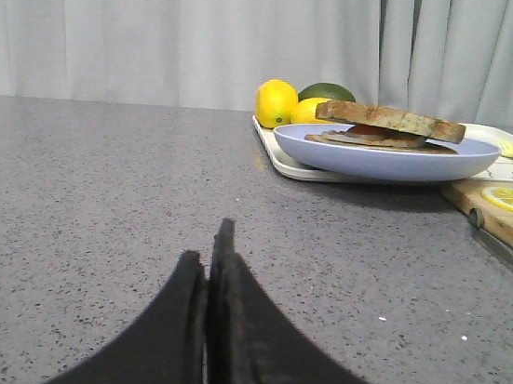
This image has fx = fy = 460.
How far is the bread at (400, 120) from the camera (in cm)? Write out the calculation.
True size ≈ 13.8 cm
Edge pixels: (318, 106), (463, 132)
Apparent size = √((463 − 318)² + (132 − 106)²) = 147 px
Depth = focal length × true size ÷ apparent size = 460 × 13.8 ÷ 147 = 43.2 cm
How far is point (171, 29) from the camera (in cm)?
72.9
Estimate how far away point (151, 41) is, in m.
0.734
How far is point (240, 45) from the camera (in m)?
0.745
